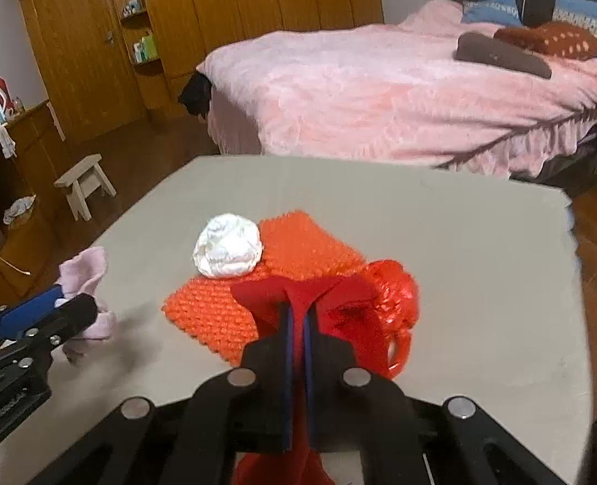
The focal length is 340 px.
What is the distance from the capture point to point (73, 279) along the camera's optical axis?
0.582 ft

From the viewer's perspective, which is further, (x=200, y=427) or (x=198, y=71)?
(x=198, y=71)

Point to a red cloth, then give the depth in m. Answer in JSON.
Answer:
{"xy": [285, 480], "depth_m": 0.104}

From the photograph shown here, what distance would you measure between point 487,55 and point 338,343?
107.5 centimetres

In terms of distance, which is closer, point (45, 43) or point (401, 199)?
point (401, 199)

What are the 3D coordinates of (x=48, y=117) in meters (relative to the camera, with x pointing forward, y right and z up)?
(1.660, -1.649, 0.806)

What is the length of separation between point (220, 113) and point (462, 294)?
1274 millimetres

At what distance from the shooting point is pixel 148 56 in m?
2.477

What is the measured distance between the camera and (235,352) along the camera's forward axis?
238mm

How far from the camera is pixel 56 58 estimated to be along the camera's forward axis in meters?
2.370

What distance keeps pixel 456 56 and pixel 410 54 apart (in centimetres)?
16.5

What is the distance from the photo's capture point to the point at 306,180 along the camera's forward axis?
434mm

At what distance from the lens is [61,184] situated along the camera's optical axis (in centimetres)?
142.5

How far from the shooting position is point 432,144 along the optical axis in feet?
1.995

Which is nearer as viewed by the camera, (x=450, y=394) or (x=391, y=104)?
(x=450, y=394)

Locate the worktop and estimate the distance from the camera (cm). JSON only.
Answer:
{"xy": [488, 255], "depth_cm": 27.9}

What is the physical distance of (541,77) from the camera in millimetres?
712

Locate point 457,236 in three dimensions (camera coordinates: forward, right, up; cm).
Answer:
(30.4, 15.5, 0.4)

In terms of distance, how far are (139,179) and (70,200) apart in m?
0.462
